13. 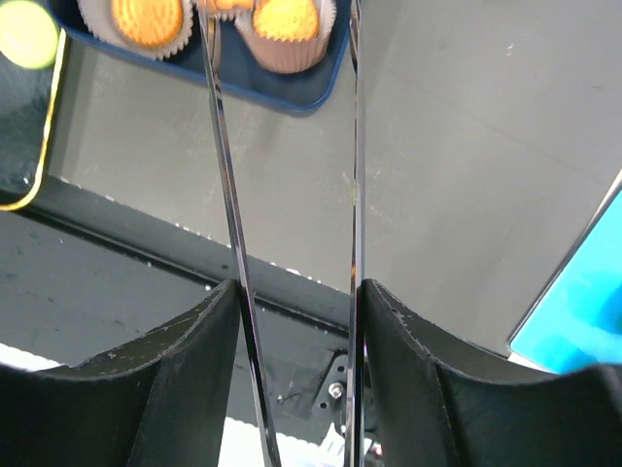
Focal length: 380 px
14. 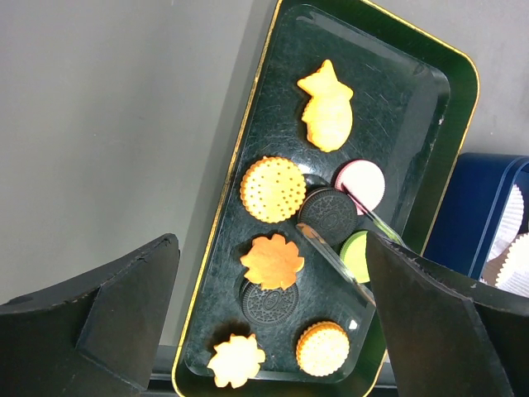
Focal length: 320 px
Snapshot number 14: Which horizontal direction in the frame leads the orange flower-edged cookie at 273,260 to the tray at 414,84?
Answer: Right
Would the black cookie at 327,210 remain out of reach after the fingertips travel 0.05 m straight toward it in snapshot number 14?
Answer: Yes
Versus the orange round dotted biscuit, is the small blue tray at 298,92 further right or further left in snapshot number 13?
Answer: Right
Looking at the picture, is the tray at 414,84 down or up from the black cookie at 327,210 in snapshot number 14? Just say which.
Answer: Up
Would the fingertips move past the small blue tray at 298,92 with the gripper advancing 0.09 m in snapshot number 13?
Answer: No
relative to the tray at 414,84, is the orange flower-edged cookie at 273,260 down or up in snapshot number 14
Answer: Down
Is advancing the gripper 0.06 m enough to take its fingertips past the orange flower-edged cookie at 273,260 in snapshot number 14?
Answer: Yes
